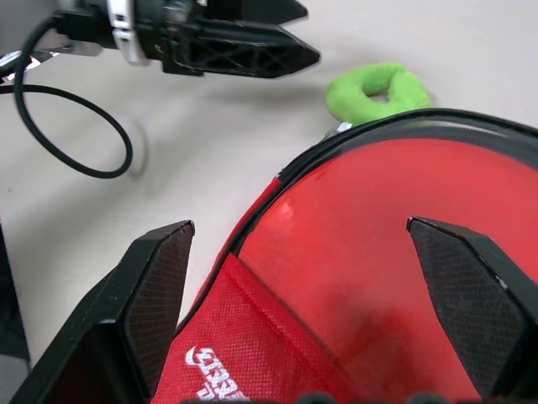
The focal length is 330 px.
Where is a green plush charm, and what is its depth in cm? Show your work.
Location: (348, 100)
Edge pixels: (326, 104), (421, 80)
Span in pixels = sqrt((421 - 326)**2 + (104 - 80)**2) = 98 px
Physical span ~ 6.5 cm
Distance from the camera = focal length * physical span / span in pixels = 330 * 6.5 / 98 = 21.9 cm
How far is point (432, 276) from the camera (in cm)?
9.1
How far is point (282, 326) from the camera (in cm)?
14.5
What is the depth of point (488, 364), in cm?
6.8
